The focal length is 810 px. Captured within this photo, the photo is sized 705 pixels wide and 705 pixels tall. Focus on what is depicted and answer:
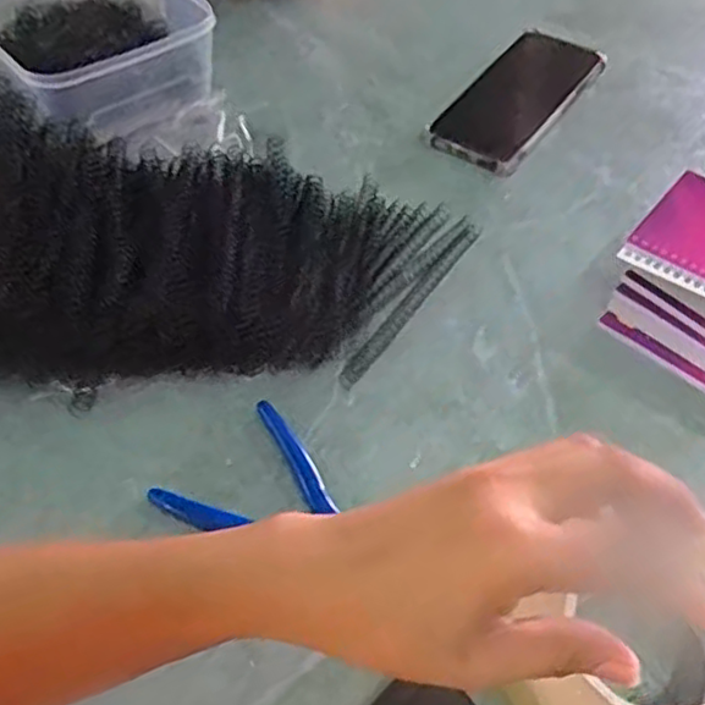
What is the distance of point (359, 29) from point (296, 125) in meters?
0.138

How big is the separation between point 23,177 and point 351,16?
0.359m

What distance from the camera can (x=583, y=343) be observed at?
1.756ft

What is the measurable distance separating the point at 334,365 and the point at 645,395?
0.652 feet

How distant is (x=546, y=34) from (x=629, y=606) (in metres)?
0.550

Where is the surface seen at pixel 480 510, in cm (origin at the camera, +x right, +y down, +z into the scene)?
(3.9, 4.7, 24.1)

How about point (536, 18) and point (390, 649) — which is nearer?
point (390, 649)

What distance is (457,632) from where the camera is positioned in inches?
9.44

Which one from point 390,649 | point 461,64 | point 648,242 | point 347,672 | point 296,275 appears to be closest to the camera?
point 390,649

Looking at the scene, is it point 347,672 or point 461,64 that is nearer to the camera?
point 347,672

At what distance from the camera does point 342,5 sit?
815 mm

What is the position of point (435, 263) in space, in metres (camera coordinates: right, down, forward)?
(0.059, -0.062, 0.577)

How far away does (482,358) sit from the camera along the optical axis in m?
0.529

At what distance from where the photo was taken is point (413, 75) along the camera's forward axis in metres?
0.703

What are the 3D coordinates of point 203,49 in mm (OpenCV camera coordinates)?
(-121, -246, 689)

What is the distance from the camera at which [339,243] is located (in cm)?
58.9

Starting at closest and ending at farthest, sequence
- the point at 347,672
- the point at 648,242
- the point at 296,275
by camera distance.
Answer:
the point at 347,672, the point at 648,242, the point at 296,275

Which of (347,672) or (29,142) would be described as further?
(29,142)

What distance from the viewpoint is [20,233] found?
578 mm

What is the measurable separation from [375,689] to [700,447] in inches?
9.55

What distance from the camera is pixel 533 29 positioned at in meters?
0.756

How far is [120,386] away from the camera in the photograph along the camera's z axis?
533mm

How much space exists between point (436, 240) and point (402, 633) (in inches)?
15.27
